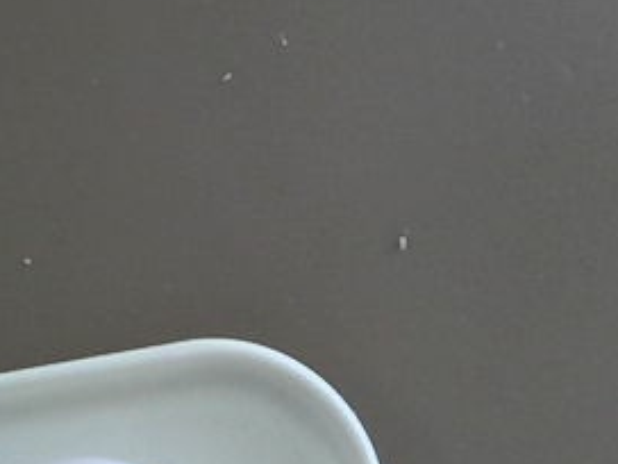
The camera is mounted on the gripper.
For this image, determine the depth of the surface at (337, 453). [cm] Just the number.
23.3
What is the true 3D distance from the surface at (137, 103) to the surface at (3, 308), in cm? Just the number.
5.6
Looking at this photo, what's the depth of the surface at (3, 308), in cm? Just the number.
23.6
